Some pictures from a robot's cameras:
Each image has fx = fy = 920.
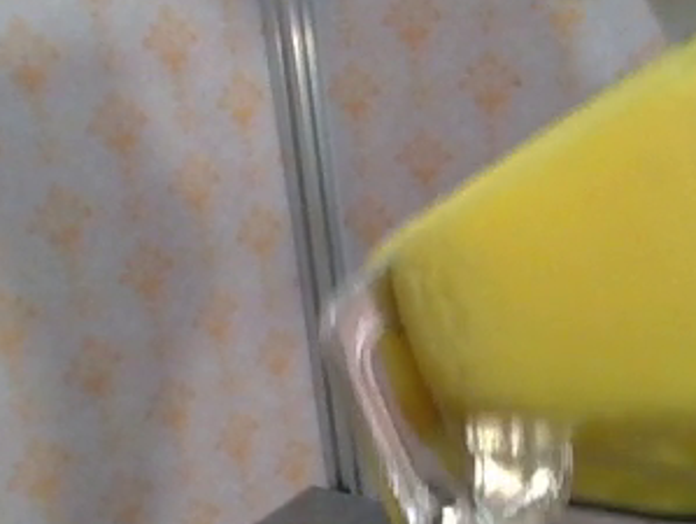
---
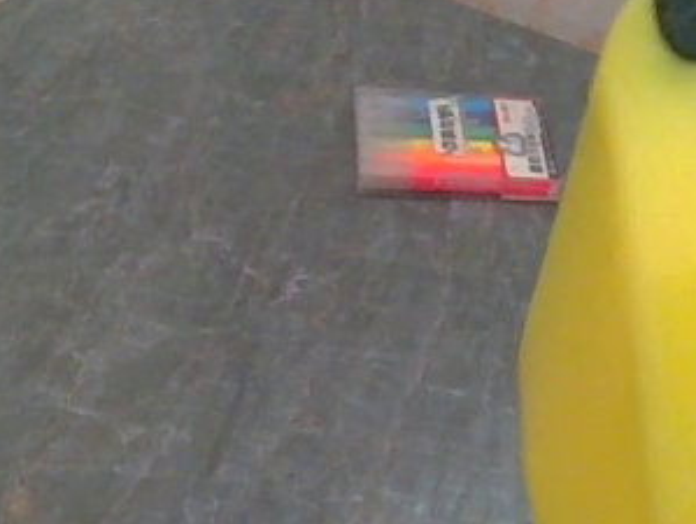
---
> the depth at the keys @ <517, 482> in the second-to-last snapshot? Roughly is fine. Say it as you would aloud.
Seven centimetres
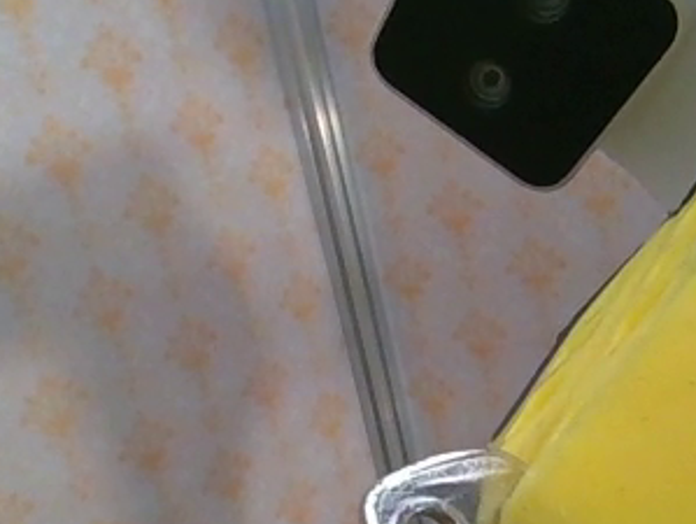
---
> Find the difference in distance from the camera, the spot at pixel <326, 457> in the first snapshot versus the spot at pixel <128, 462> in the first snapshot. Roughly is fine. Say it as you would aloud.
Twenty-one centimetres
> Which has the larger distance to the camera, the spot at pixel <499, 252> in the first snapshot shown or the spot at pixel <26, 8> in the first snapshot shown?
The spot at pixel <26, 8> in the first snapshot shown
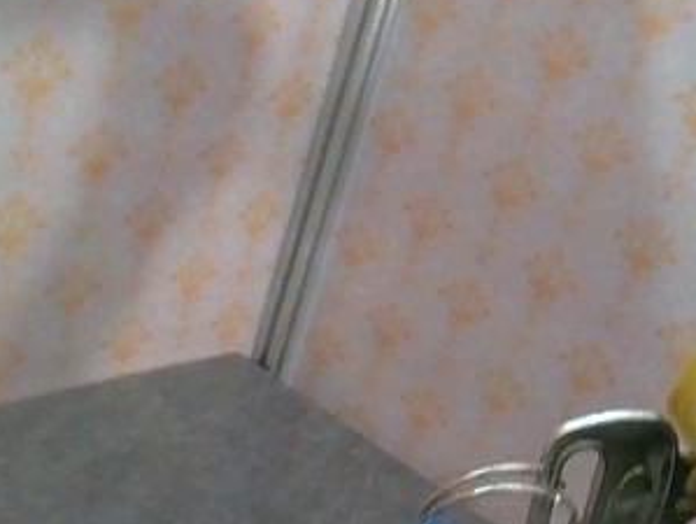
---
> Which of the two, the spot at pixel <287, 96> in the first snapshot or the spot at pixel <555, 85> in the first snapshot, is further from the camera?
The spot at pixel <287, 96> in the first snapshot
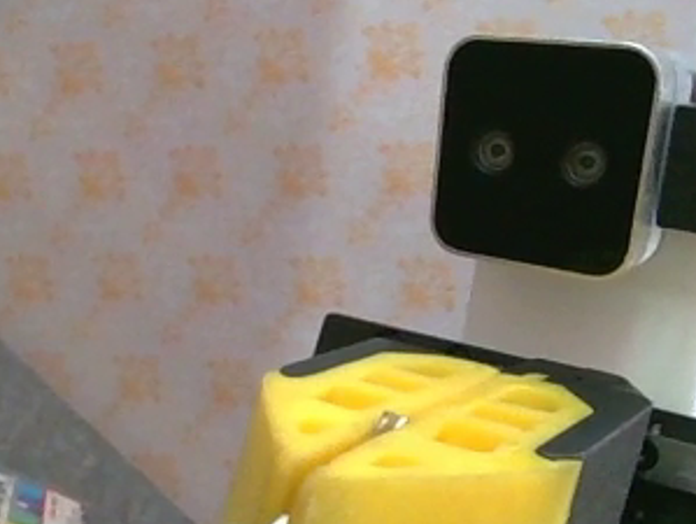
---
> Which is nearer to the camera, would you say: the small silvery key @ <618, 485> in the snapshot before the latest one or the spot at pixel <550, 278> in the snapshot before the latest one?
The small silvery key @ <618, 485> in the snapshot before the latest one
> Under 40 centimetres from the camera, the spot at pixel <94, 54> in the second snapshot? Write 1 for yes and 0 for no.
0
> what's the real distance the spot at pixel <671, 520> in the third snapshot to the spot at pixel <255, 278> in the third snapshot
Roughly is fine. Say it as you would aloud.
Eighty centimetres
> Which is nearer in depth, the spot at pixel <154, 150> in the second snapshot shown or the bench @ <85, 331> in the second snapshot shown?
The bench @ <85, 331> in the second snapshot shown
